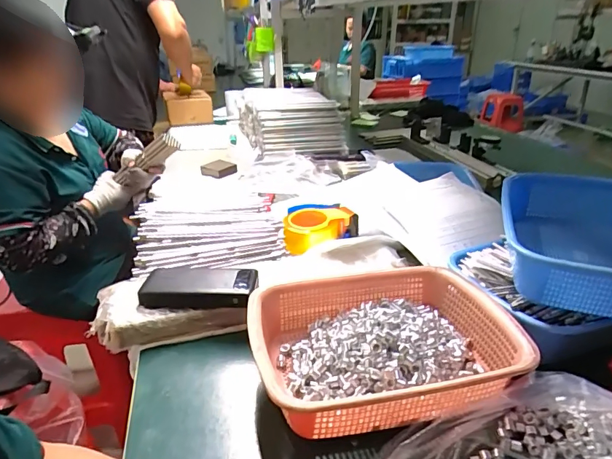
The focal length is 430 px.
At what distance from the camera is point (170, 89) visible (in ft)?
5.765

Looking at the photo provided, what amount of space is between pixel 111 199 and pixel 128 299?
0.496 meters

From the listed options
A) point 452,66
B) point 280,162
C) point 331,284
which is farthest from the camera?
point 452,66

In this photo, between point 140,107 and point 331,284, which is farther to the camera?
point 140,107

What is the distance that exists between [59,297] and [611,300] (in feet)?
3.299

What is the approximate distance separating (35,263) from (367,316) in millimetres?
708

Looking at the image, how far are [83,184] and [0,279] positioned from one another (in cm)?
30.7

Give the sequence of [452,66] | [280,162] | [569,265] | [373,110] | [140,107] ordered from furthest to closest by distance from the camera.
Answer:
[452,66]
[373,110]
[140,107]
[280,162]
[569,265]

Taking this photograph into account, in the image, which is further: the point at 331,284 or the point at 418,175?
the point at 418,175

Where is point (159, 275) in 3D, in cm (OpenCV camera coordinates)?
(-20.4, 6.4, 60.3)

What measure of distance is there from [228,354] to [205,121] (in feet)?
4.270

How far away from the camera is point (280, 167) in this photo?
1.183 meters

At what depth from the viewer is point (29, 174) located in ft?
2.813

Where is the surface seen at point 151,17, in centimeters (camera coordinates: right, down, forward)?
(-48.8, -66.7, 137.0)

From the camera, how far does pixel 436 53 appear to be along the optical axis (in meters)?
2.464

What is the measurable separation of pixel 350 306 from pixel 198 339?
210mm

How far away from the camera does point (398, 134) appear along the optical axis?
1554 mm

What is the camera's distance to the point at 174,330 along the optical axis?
0.572m

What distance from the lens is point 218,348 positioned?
565 mm

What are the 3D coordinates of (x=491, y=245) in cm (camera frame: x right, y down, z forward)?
(28.1, 2.4, 65.9)

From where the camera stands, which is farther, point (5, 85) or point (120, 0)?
point (120, 0)

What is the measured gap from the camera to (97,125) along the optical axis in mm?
1089

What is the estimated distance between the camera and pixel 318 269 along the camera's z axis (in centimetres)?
70.0
